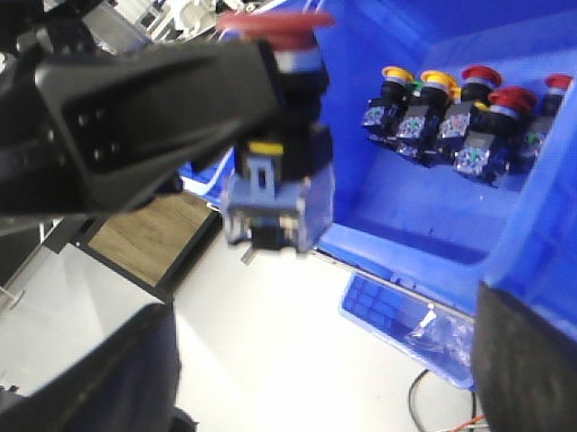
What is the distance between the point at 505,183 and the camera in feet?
1.648

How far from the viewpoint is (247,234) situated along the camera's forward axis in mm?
194

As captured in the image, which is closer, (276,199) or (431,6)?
(276,199)

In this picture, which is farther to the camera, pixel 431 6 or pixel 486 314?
pixel 431 6

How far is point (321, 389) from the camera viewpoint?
1852mm

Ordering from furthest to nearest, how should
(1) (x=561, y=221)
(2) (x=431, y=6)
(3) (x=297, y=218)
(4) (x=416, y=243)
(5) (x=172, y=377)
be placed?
(2) (x=431, y=6) > (4) (x=416, y=243) > (1) (x=561, y=221) > (3) (x=297, y=218) > (5) (x=172, y=377)

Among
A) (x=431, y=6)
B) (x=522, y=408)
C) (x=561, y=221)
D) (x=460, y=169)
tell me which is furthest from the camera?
(x=431, y=6)

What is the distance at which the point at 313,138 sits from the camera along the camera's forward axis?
18.4 centimetres

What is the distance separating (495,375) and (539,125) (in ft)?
1.336

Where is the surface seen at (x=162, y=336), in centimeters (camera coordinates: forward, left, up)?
(10.7, 2.3, -2.2)

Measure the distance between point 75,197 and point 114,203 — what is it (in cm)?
1.5

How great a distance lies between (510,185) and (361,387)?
132.9cm

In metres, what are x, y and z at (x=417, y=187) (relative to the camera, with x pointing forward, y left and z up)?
(0.606, -0.142, 0.031)

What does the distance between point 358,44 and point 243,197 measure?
1.742ft

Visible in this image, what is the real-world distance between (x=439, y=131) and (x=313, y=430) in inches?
55.89

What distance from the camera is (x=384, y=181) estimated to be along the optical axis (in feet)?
2.171

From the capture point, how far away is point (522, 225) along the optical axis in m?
0.253

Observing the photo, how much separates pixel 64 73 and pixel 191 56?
0.041 m

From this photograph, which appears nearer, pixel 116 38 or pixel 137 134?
pixel 137 134

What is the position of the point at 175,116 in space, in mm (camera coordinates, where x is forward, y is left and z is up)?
(179, 36, 32)

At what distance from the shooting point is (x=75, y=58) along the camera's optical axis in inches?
7.11

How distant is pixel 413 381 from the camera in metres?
1.540

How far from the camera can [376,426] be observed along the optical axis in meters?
1.575
